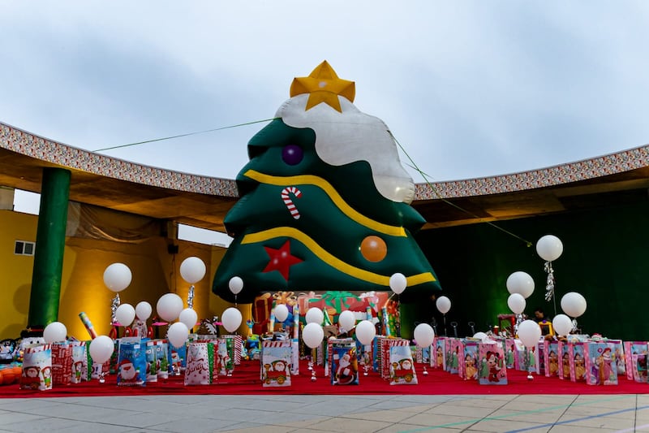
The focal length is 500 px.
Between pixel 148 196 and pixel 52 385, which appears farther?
pixel 148 196

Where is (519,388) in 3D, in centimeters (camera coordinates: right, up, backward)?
(237, -209, -608)

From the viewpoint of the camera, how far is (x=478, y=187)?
1445cm

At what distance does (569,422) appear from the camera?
3.94m

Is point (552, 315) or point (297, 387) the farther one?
point (552, 315)

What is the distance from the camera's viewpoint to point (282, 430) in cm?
373

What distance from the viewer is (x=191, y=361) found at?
21.7 feet

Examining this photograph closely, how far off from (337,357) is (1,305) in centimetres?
1019

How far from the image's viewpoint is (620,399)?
5102 mm

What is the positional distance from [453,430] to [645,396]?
9.51ft

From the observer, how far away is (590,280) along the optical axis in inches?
560

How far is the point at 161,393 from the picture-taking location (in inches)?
231

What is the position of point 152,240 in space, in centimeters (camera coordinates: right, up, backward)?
(-587, -83, -1712)

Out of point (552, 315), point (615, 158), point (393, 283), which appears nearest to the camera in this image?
point (393, 283)

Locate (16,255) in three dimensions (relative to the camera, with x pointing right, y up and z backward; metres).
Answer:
(-8.02, -1.01, -13.03)

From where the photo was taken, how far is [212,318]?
61.7 feet

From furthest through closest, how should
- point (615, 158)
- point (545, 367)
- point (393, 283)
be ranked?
point (615, 158), point (393, 283), point (545, 367)

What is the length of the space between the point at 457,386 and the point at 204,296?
14.1 meters

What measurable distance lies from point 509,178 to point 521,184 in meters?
0.37

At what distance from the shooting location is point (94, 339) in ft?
20.6

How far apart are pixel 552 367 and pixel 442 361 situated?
6.45 ft

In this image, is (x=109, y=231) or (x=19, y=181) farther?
(x=109, y=231)

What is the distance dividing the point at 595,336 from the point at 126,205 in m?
13.1
